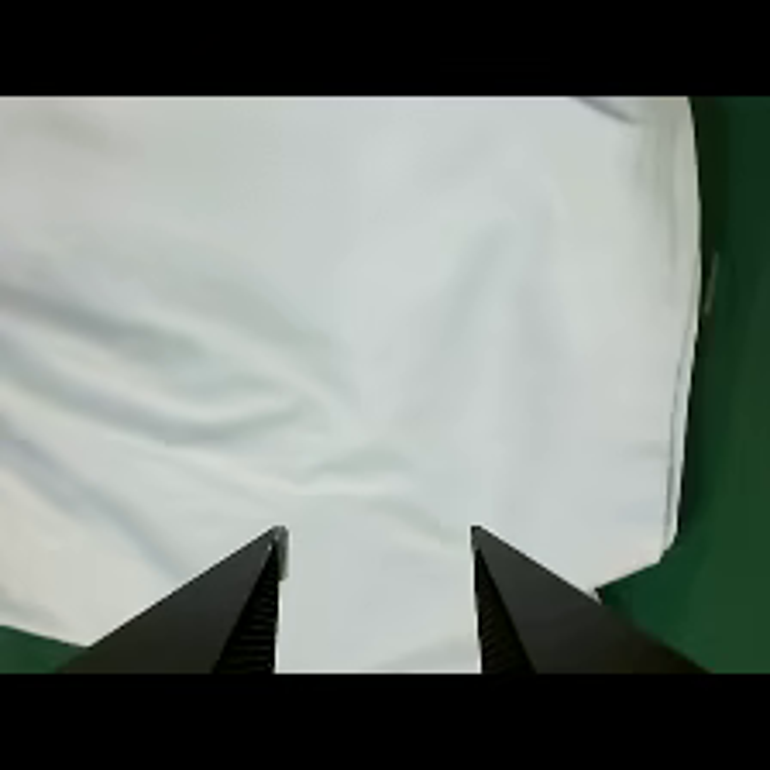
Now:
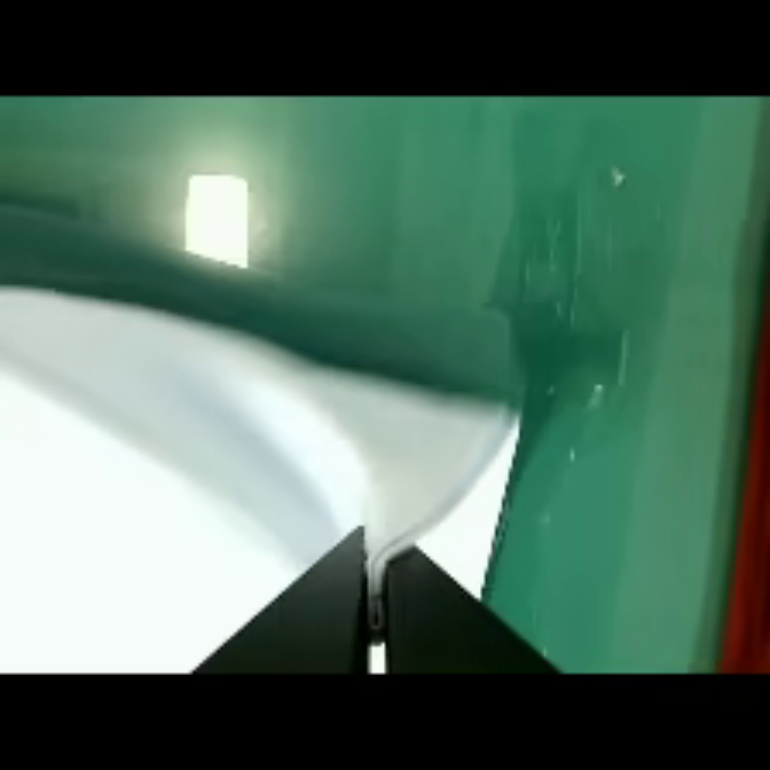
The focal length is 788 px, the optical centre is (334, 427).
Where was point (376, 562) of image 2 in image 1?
moved
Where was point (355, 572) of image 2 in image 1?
on the gripper
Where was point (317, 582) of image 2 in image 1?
on the gripper
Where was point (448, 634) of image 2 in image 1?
on the gripper
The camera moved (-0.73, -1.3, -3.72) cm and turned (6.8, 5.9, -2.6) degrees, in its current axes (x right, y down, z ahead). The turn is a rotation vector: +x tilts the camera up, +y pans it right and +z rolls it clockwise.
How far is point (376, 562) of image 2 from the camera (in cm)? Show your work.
Same point in image 1: it moved, so can't triangulate
Estimated depth ≈ 15.0 cm
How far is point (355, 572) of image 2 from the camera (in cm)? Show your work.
Same point in image 1: it moves with the camera, so can't triangulate
Estimated depth ≈ 14.2 cm
